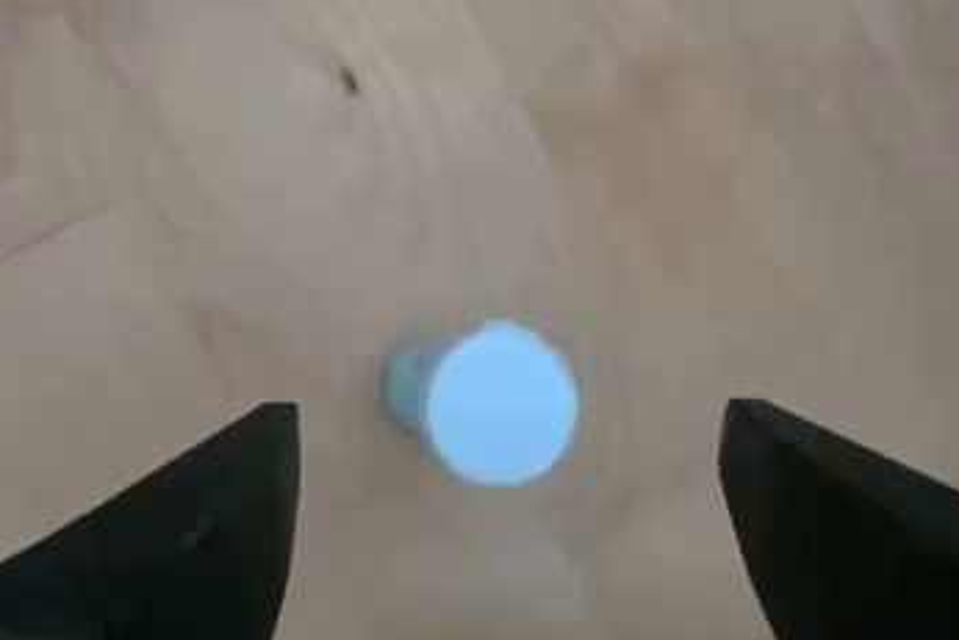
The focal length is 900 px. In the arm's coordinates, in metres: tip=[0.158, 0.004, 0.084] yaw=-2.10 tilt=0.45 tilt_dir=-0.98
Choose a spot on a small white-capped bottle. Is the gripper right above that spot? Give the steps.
Small white-capped bottle: pixel (486, 403)
Going straight down, the gripper lands at: (444, 404)
Offset right in the image ~ 0.007 m
Offset up in the image ~ 0.000 m
Image right, in the arm's axes = (cos(yaw), sin(yaw)) = (cos(-2.10), sin(-2.10)) = (-0.505, -0.863)
Image up, in the arm's axes = (-sin(yaw), cos(yaw)) = (0.863, -0.505)
Move = offset right * image right + offset up * image up = 0.007 * (-0.505, -0.863) + 0.000 * (0.863, -0.505) = (-0.004, -0.006) m
New position = tip + move = (0.158, 0.004) + (-0.004, -0.006) = (0.154, -0.002) m
Distance to move = sqrt((-0.004)**2 + (-0.006)**2) = 0.007 m
Lined up (within 0.02 m)? 0.007 < 0.02, so yes
